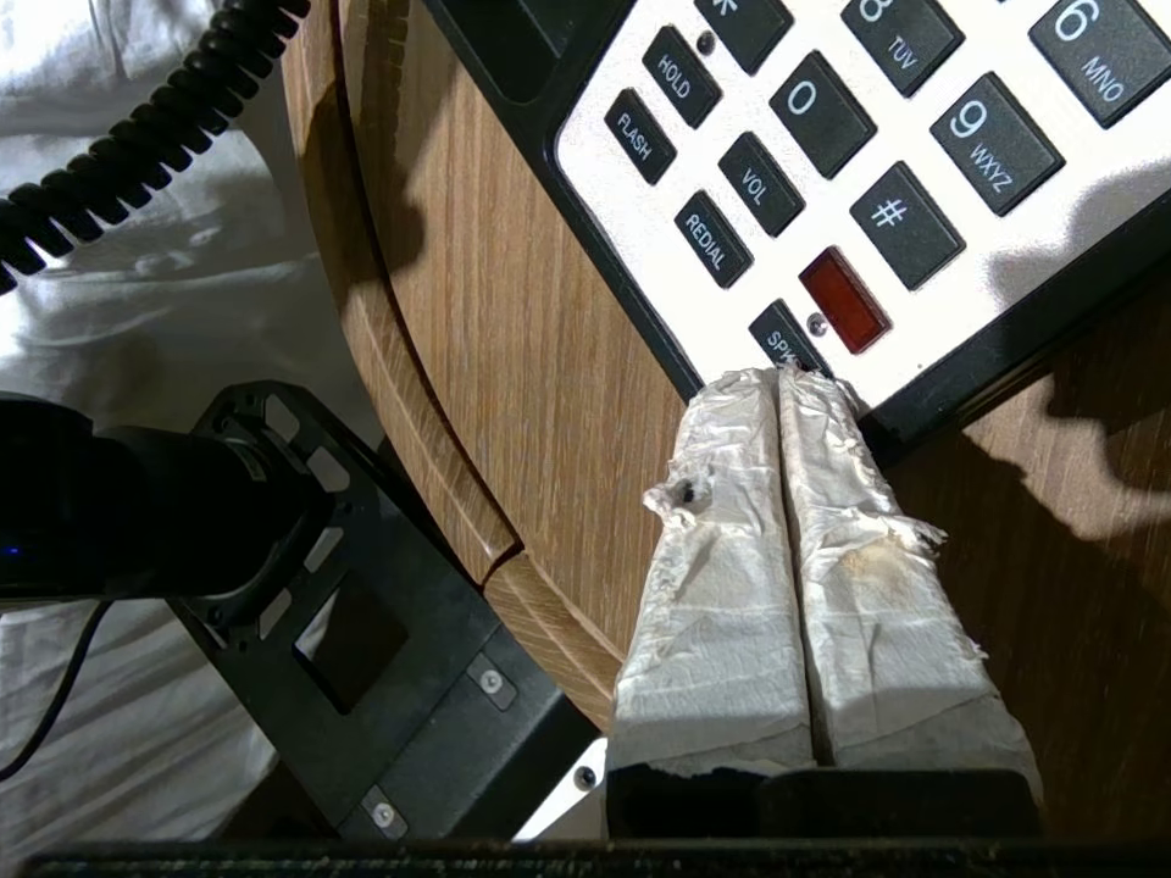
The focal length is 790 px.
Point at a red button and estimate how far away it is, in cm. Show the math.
Pixel: (828, 278)
Opposite edges: (814, 260), (872, 340)
Span in the image = √((872 - 814)² + (340 - 260)²) = 99 px
True span ≈ 1.7 cm
Depth = focal length × true span / span in the image = 790 × 1.7 / 99 = 13.6 cm
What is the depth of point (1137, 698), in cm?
14.0
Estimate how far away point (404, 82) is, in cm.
21.8
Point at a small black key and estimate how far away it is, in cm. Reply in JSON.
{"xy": [1105, 46], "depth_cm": 10.3}
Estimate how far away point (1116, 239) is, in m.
0.107
